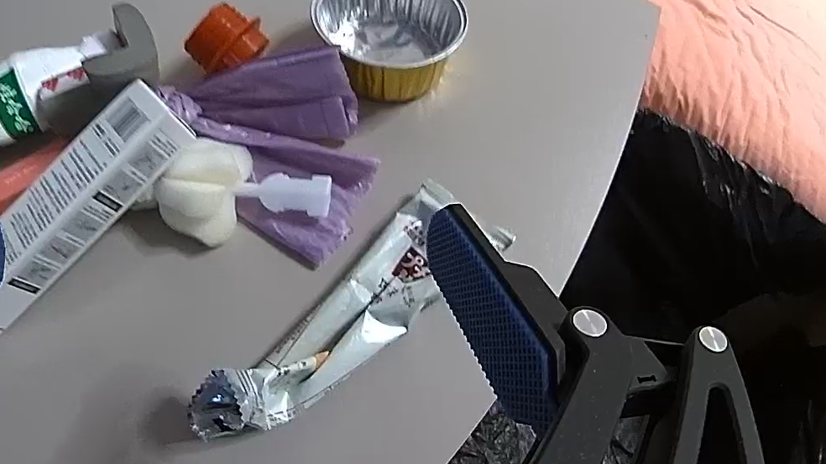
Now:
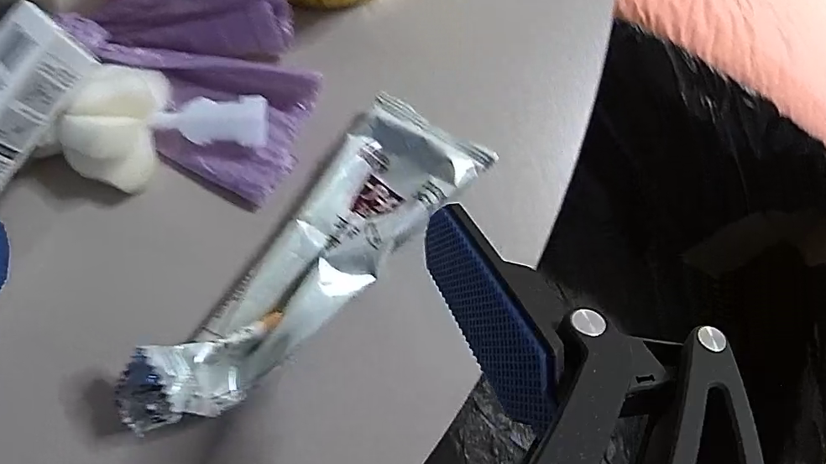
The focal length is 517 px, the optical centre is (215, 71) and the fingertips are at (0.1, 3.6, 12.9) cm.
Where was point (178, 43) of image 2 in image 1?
[261, 123]
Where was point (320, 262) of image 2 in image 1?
[365, 314]
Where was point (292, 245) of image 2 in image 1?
[343, 299]
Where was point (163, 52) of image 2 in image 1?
[248, 130]
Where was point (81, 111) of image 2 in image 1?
[177, 176]
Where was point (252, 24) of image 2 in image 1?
[325, 114]
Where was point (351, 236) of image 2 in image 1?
[390, 295]
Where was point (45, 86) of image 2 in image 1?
[152, 155]
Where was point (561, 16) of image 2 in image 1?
[587, 118]
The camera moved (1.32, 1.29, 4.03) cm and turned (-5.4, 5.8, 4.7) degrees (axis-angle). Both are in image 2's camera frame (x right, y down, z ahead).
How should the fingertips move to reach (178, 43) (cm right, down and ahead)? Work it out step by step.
Match in image 1: (261, 123)
Lens distortion: small
Corrected for the turn = (261, 123) rotated by (5.4, -5.8, -4.7) degrees = (211, 72)
Disparity in x = 211 − 178 = 33 px
Pixels from centre = 211 − 215 = -4 px
Depth = (focal length × move right − pixels from centre × move ahead) / disparity = (517 × 1.32 − (-4) × 4.03) / 33 = (682.44 − (-16.12)) / 33 = 698.56 / 33 = 21.2 cm
Right of the camera = (x − centre x) × depth / focal length = (178 − 215) × 21.2 / 517 = -1.5 cm
Down from the camera = (y − centre y) × depth / focal length = (43 − 71) × 21.2 / 517 = -1.1 cm
From the fingertips = (right, down, depth) − fingertips = (-1.5, -1.1, 21.2) − (0.1, 3.6, 12.9) = (-1.6, -4.7, 8.3) cm
Would closing now pinch that exact spot? no
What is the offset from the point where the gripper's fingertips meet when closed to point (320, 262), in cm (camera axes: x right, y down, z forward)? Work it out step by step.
Match in image 1: (365, 314)
Lens distortion: too large to triangulate
Depth by eye ≈ 15.5 cm
Right of the camera ≈ 3.4 cm
Down from the camera ≈ 6.1 cm
From the fingertips = (right, down, depth) − fingertips = (3.4, 6.1, 15.5) − (0.1, 3.6, 12.9) = (3.3, 2.5, 2.6) cm
Would closing now pinch that exact spot? no
